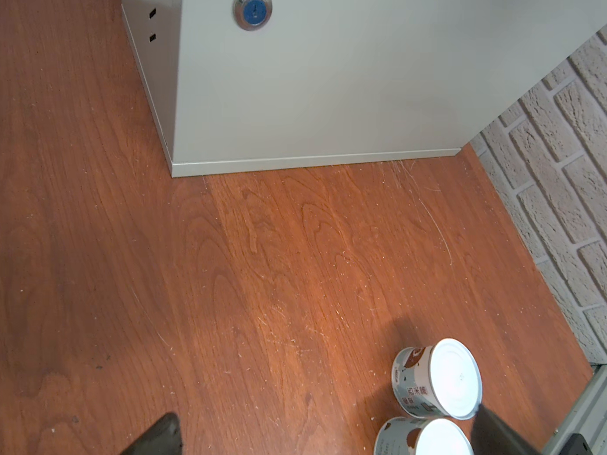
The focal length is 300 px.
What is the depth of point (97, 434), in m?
0.215
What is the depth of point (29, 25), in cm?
29.9
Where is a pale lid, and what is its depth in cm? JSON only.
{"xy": [454, 370], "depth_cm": 31.7}
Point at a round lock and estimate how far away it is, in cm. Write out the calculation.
Position in the image: (252, 2)
Opposite edges: (233, 8), (271, 8)
Size in pixels = 271 − 233 = 38 px
Physical size ≈ 2.5 cm
Depth = focal length × physical size ÷ size in pixels = 300 × 2.5 ÷ 38 = 19.7 cm
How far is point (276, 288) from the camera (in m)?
0.321
